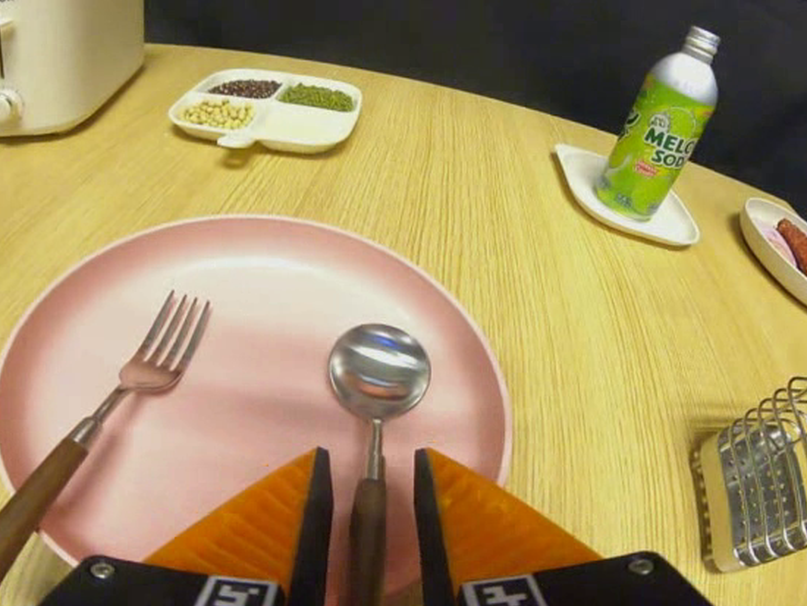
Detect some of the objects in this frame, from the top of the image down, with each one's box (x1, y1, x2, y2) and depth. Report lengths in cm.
- green soda bottle: [594, 26, 719, 220]; 28.8 cm
- white divided dish: [169, 69, 362, 153]; 36.7 cm
- white divided dish: [553, 144, 700, 247]; 37.4 cm

